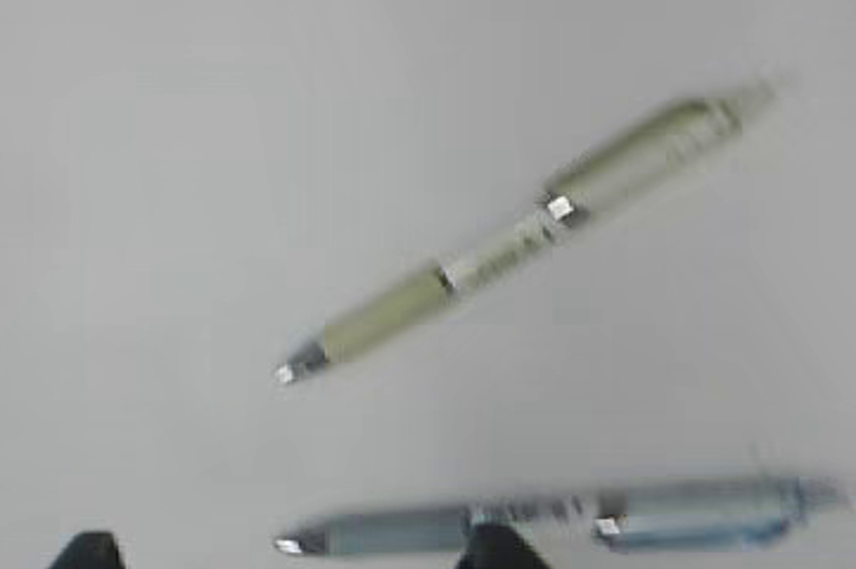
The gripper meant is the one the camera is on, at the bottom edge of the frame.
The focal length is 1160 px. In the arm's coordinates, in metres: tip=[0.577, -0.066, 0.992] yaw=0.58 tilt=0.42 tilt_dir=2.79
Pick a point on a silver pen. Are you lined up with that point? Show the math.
Silver pen: at (752, 510)
Going straight down, the gripper lands at: (457, 338)
Gap right in the picture ≈ 0.077 m
Gap up in the picture ≈ -0.042 m
Picture right, in the arm's axes = (cos(yaw), sin(yaw)) = (cos(0.58), sin(0.58)) = (0.836, 0.548)
Picture up, in the arm's axes = (-sin(yaw), cos(yaw)) = (-0.548, 0.836)
Move = gap right * picture right + gap up * picture up = 0.077 * (0.836, 0.548) + (-0.042) * (-0.548, 0.836) = (0.087, 0.007) m
Goal = tip + move = (0.577, -0.066) + (0.087, 0.007) = (0.664, -0.059) m
Distance to move = sqrt(0.087^2 + 0.007^2) = 0.087 m
Lined up (within 0.02 m)? 0.087 >= 0.02, so no
